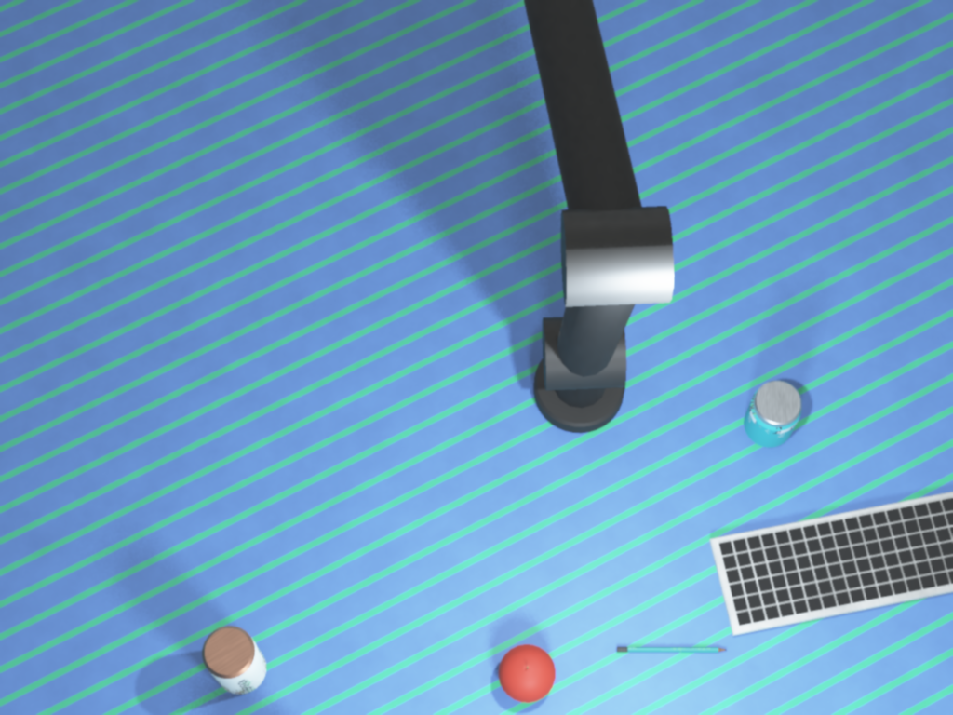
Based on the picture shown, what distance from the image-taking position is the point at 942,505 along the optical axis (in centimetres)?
236.3

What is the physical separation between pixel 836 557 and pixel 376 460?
62.4cm

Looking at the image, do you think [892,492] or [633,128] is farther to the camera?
[633,128]

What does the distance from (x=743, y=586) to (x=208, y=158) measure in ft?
3.182

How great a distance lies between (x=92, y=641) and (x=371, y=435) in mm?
457

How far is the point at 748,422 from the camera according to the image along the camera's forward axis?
2375mm

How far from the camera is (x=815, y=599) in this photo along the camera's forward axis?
231.8 cm

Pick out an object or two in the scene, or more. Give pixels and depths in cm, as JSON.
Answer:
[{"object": "jar", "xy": [772, 413], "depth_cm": 232.1}, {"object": "can", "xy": [234, 659], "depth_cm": 219.4}]

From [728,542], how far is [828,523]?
0.136m

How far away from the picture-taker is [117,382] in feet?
8.042

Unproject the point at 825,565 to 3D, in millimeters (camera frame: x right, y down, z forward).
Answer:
(458, 273, 2336)

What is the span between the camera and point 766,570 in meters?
2.332

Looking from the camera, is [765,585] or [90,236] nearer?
[765,585]

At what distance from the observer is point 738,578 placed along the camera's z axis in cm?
232.9

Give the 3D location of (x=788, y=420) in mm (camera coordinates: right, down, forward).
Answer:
(407, 82, 2317)

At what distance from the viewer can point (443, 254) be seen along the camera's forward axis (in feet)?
8.240

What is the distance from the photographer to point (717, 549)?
2.345 m

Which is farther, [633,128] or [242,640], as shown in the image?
[633,128]
